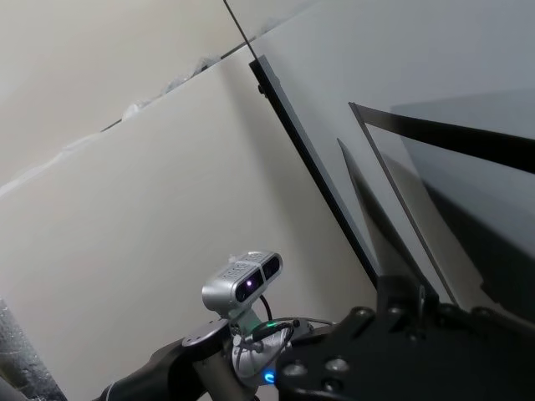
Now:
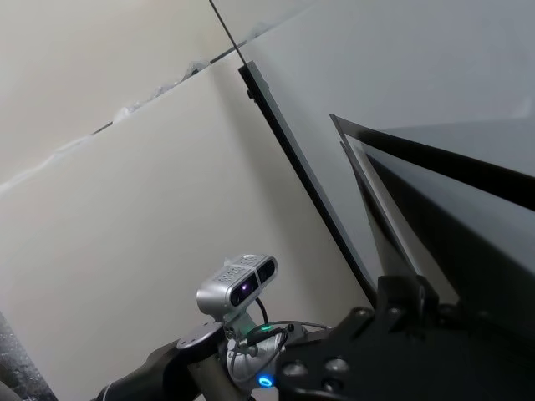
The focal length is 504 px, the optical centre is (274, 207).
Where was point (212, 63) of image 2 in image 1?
[222, 59]
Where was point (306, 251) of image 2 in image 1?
[316, 249]
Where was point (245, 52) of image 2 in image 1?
[256, 46]
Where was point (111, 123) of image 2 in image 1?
[120, 120]
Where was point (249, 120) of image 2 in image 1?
[259, 117]
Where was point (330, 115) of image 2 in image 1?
[349, 104]
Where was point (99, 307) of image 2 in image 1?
[108, 305]
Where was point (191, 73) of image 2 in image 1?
[201, 69]
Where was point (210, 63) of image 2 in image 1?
[220, 58]
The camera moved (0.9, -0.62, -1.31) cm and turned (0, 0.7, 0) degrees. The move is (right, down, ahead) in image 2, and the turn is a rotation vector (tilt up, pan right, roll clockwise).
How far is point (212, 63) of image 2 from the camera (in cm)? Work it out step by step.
Match in image 1: (222, 59)
Lens distortion: small
Without the rotation = (222, 59) rotated by (0, -0.7, 0) degrees = (216, 59)
Parallax in x = 216 - 212 = 4 px, too small to triangulate
Depth ≈ 106.4 cm
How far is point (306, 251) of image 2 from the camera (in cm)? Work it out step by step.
Match in image 1: (316, 249)
Lens distortion: small
Without the rotation = (316, 249) rotated by (0, -0.7, 0) degrees = (310, 249)
Parallax in x = 310 - 306 = 4 px, too small to triangulate
Depth ≈ 113.5 cm
